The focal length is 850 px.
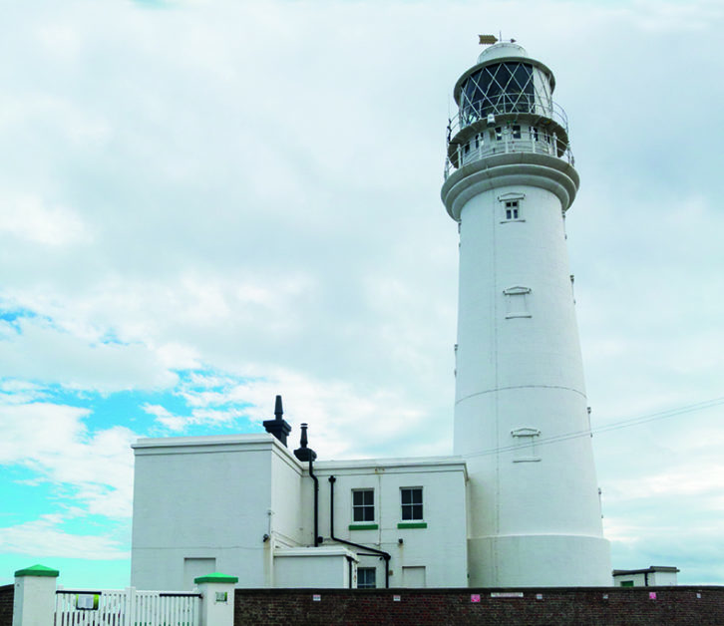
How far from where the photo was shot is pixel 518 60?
29.8m

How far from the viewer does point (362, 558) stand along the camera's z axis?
1006 inches

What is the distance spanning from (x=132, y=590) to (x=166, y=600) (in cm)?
75

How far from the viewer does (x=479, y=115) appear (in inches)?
1176

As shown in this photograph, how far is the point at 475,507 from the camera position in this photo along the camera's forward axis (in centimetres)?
2652

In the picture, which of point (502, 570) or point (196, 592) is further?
point (502, 570)

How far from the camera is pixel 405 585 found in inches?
989

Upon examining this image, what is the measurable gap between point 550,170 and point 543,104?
2.94m

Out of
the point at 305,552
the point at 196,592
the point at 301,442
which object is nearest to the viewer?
the point at 196,592

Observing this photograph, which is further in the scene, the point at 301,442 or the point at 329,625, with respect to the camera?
the point at 301,442

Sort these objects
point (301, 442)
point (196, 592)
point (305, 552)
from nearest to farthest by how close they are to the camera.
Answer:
point (196, 592) < point (305, 552) < point (301, 442)

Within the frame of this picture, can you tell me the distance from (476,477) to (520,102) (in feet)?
42.4

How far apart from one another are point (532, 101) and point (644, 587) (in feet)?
55.1

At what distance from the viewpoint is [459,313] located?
95.3 feet

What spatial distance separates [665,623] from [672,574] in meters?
10.2

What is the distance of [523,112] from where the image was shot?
29.3m

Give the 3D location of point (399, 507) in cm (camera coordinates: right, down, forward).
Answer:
(114, 596, 2592)

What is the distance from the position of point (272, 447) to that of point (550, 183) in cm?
1309

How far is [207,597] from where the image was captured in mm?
18281

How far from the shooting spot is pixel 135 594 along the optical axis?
17.8 metres

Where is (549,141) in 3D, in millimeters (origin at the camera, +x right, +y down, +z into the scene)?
(6559, -6002, 29609)

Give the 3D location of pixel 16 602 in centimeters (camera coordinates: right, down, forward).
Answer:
(-667, 559, 1638)

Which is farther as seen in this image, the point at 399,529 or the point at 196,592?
the point at 399,529
